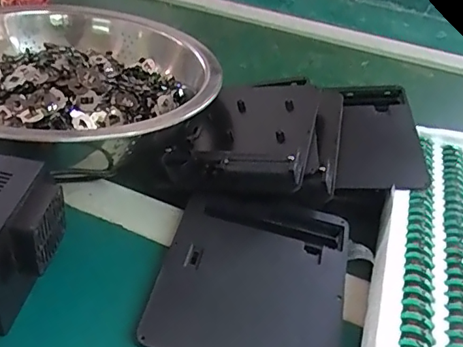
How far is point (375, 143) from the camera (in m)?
0.39
